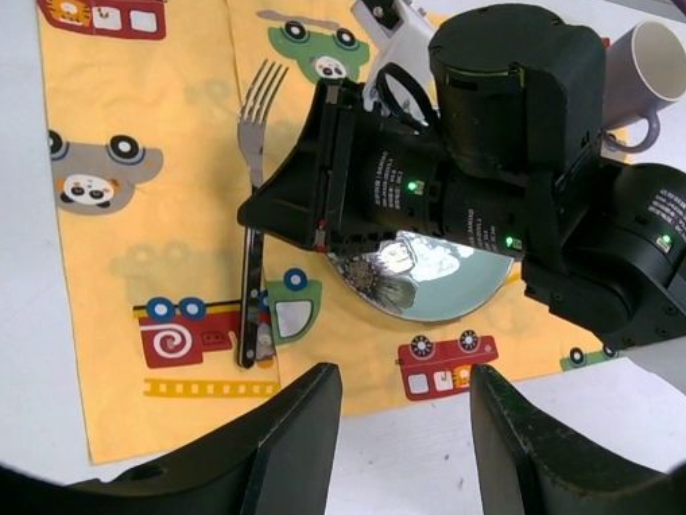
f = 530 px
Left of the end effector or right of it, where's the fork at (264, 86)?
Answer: Left
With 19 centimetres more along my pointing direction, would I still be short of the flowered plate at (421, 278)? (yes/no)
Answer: Yes
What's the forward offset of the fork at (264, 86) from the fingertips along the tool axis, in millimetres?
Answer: About 330 millimetres
